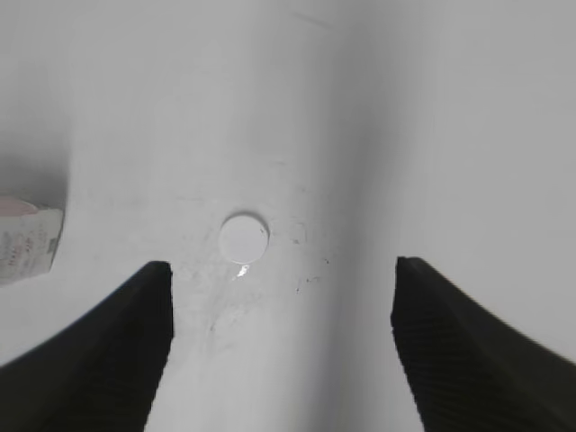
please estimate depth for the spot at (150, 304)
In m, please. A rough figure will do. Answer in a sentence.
The spot at (150, 304) lies at roughly 0.10 meters from the camera.
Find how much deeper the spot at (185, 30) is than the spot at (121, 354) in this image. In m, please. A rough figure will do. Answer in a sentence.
Taking the spot at (121, 354) as the reference, the spot at (185, 30) is farther away by 0.26 meters.
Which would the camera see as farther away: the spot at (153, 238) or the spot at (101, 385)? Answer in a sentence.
Measured from the camera, the farther of the spot at (153, 238) and the spot at (101, 385) is the spot at (153, 238).
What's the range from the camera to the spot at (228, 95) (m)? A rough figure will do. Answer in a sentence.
The spot at (228, 95) sits 0.35 meters from the camera.
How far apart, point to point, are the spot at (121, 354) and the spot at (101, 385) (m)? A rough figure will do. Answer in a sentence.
The distance of the spot at (121, 354) from the spot at (101, 385) is about 0.01 meters.
